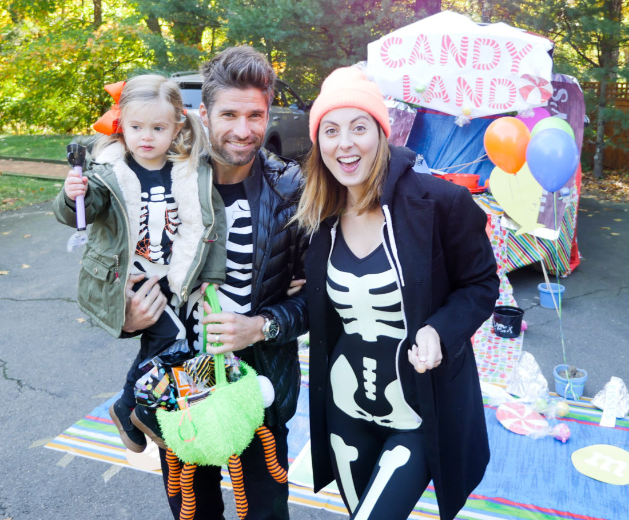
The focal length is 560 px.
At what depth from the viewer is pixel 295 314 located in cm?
197

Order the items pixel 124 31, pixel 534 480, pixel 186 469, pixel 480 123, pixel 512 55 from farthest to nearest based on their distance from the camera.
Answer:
pixel 124 31 > pixel 480 123 > pixel 512 55 > pixel 534 480 > pixel 186 469

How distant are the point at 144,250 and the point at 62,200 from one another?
0.31 meters

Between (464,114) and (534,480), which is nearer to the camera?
(534,480)

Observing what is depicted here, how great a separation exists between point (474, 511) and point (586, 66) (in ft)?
33.2

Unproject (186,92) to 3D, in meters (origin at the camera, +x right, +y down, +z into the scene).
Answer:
(-1.95, -2.54, 8.44)

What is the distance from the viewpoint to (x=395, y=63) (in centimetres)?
570

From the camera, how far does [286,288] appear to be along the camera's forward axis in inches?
82.4

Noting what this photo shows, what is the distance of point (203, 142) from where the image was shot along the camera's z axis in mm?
2068

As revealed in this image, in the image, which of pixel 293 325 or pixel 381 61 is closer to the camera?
pixel 293 325

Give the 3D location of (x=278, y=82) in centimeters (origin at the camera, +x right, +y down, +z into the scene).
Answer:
(-67, -326, 1020)

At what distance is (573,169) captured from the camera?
3822 millimetres

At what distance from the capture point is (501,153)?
4.19 metres

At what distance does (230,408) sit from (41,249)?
6.50 metres

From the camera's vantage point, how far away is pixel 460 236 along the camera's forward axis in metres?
1.83

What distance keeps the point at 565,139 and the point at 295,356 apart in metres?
2.74

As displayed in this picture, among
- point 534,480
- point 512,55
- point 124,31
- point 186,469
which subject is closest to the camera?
point 186,469

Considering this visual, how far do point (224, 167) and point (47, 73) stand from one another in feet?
53.4

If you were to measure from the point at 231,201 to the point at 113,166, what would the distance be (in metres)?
0.44

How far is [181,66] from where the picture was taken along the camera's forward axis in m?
10.9

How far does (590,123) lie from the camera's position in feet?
37.1

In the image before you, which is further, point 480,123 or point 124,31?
point 124,31

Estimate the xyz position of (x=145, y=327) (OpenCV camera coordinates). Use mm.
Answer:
(-584, 232, 1920)
